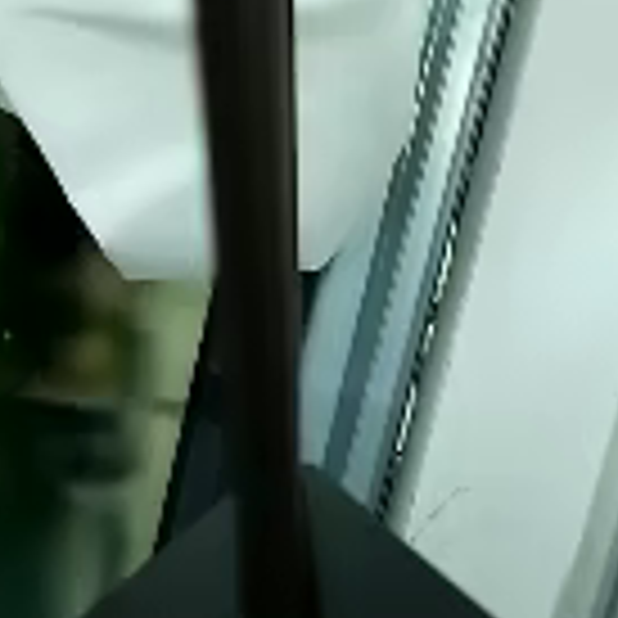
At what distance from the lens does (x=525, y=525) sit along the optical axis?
343 mm

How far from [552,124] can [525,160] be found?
1.3 cm

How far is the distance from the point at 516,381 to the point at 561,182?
6.1 centimetres

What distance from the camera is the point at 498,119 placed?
1.044 feet

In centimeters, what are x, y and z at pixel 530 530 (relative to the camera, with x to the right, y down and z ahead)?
(7.0, 7.0, 34.4)

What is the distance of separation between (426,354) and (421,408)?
0.66 inches

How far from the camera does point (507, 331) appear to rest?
1.084 feet

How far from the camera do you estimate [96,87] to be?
25.6 cm

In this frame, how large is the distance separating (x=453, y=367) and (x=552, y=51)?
0.10 m

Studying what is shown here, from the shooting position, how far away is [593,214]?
33.1 cm

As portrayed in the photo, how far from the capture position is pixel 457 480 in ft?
1.10

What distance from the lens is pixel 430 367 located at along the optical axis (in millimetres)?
326

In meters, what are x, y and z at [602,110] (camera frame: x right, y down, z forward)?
(0.086, -0.059, 0.326)

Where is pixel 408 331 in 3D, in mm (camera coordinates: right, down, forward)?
(29, 7, 322)

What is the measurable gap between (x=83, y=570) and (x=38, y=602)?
1.6cm

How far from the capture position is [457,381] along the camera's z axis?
0.33 metres

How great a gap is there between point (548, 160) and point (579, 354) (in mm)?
61

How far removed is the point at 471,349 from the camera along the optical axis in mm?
328
